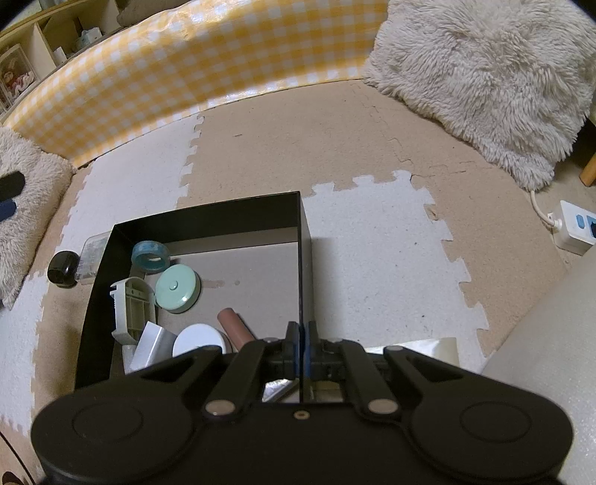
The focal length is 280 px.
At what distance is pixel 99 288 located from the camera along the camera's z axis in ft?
0.678

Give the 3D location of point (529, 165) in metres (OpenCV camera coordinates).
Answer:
(0.291, -0.121, 0.253)

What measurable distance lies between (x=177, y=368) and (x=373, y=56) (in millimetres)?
517

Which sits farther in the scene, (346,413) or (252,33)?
(252,33)

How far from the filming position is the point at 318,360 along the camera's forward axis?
0.298 ft

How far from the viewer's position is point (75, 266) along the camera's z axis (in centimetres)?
29.0

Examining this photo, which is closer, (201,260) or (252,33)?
(201,260)

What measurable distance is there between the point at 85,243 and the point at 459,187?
500 mm

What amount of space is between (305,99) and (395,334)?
1.299ft

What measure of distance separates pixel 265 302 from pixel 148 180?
0.977 feet

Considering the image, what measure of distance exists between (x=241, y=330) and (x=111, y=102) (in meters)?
0.500

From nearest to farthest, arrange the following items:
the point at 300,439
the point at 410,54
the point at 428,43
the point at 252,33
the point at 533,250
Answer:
the point at 300,439, the point at 533,250, the point at 428,43, the point at 410,54, the point at 252,33

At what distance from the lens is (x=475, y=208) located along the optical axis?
26.1 cm

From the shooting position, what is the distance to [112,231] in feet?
0.757

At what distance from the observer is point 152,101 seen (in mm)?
408

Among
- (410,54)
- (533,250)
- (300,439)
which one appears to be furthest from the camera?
(410,54)

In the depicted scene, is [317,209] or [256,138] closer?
[317,209]

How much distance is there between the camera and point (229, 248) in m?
0.274

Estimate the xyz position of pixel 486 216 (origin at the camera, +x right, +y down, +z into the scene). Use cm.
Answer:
(20.0, -4.6, 25.4)

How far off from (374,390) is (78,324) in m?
0.371

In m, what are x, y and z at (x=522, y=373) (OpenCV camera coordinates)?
(0.146, 0.077, 0.131)

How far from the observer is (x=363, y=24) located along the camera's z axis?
1.102 feet

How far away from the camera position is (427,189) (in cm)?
28.2
